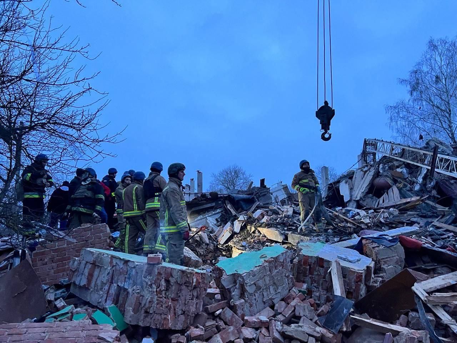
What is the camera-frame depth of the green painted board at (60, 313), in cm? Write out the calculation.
Opposite edges: (45, 322), (74, 307)
True span across the line of sight ≈ 35.8 cm
Span in the image = √((74 − 45)² + (322 − 307)²) = 33 px
Focal length ≈ 350 px
Distance from the camera = focal length × true span ÷ span in the image = 350 × 35.8 ÷ 33 = 379.7 cm
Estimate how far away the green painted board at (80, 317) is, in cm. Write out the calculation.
Opposite edges: (72, 317), (87, 316)
True span across the line of sight ≈ 15.0 cm
Span in the image = √((87 − 72)² + (317 − 316)²) = 15 px
Distance from the camera = focal length × true span ÷ span in the image = 350 × 15.0 ÷ 15 = 350.0 cm
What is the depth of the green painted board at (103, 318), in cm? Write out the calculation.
Opposite edges: (94, 312), (113, 326)
True span across the line of sight ≈ 25.1 cm
Span in the image = √((113 − 94)² + (326 − 312)²) = 24 px
Distance from the camera = focal length × true span ÷ span in the image = 350 × 25.1 ÷ 24 = 366.0 cm
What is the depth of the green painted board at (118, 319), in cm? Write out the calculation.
Opposite edges: (109, 305), (124, 330)
True span across the line of sight ≈ 30.3 cm
Span in the image = √((124 − 109)² + (330 − 305)²) = 29 px
Distance from the camera = focal length × true span ÷ span in the image = 350 × 30.3 ÷ 29 = 365.7 cm
